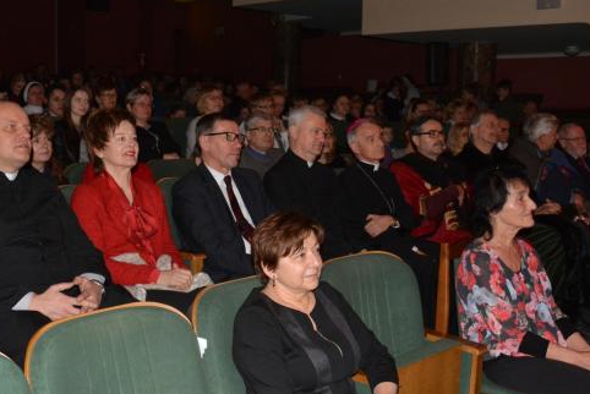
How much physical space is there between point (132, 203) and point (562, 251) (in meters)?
2.20

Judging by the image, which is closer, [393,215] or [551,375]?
[551,375]

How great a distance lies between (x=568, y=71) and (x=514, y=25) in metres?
6.48

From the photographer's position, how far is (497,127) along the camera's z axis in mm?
4902

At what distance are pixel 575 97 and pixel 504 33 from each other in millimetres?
5525

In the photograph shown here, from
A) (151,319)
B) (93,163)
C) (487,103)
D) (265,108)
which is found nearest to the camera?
(151,319)

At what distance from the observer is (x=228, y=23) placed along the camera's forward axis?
15.4m

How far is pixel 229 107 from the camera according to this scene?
7976mm

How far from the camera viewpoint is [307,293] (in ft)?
7.04

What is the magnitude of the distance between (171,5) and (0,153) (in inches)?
553

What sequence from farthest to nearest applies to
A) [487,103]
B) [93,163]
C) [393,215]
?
[487,103]
[393,215]
[93,163]

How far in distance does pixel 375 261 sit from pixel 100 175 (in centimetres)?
117

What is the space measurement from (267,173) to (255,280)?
4.77 ft

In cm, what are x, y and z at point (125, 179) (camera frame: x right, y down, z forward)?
(-68, -7, 305)

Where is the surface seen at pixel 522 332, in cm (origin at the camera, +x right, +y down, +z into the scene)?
(78, 47, 263)

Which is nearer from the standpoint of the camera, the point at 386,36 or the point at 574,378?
the point at 574,378

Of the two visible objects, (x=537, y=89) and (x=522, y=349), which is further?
(x=537, y=89)

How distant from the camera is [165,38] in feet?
52.5

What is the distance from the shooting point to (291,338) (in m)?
2.02

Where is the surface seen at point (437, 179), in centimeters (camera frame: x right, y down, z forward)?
(80, -10, 429)

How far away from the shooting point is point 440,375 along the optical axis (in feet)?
8.10

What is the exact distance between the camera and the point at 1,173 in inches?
99.5

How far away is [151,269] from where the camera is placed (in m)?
2.92
